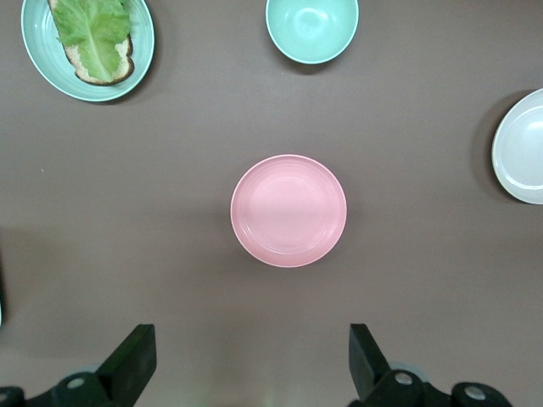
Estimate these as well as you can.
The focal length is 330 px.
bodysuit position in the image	Not in this picture
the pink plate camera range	0.58 meters
